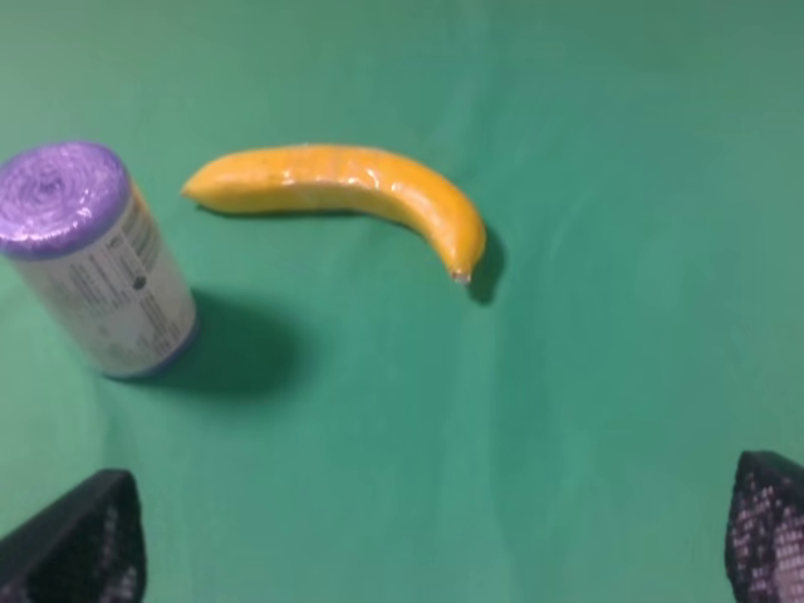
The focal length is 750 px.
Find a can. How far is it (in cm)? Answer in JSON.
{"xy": [94, 260], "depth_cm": 32.3}
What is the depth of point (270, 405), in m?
0.39
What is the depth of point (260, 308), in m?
0.42
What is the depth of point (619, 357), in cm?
39.3
